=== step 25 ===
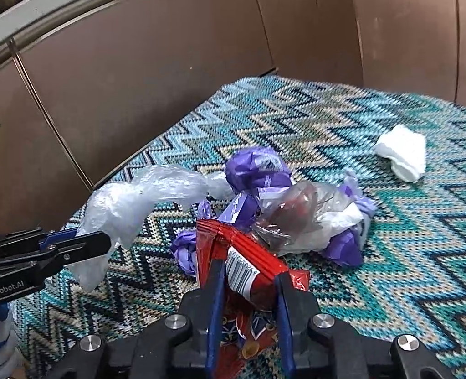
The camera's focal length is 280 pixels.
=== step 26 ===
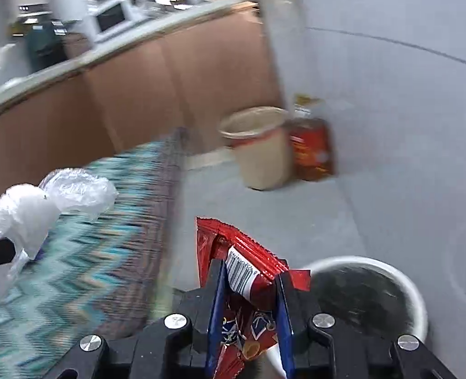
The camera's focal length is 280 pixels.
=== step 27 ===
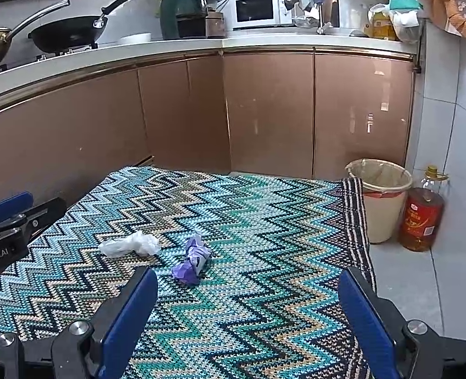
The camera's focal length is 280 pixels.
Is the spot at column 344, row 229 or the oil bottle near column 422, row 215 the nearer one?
The spot at column 344, row 229
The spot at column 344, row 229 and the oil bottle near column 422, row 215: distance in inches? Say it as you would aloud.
Twenty-nine inches
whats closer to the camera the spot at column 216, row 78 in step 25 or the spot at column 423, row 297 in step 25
The spot at column 423, row 297 in step 25
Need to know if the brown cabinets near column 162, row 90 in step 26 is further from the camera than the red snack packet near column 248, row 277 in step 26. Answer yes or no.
Yes
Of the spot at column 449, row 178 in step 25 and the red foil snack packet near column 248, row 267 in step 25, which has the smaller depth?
The red foil snack packet near column 248, row 267 in step 25
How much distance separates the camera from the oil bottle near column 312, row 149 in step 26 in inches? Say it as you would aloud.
Forty-two inches
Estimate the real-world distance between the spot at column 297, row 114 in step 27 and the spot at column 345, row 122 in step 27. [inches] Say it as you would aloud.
Nine inches
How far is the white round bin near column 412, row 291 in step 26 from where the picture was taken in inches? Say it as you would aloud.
Fourteen inches
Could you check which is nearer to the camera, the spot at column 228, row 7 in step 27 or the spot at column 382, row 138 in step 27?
The spot at column 382, row 138 in step 27
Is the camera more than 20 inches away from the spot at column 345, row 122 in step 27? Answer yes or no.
Yes
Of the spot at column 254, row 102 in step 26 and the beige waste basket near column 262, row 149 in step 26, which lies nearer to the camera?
The beige waste basket near column 262, row 149 in step 26
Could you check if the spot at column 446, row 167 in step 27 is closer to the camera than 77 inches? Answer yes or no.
Yes
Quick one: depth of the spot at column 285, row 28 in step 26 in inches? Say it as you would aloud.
Thirty-seven inches
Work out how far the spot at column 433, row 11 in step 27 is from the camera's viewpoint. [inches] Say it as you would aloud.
Twenty-five inches
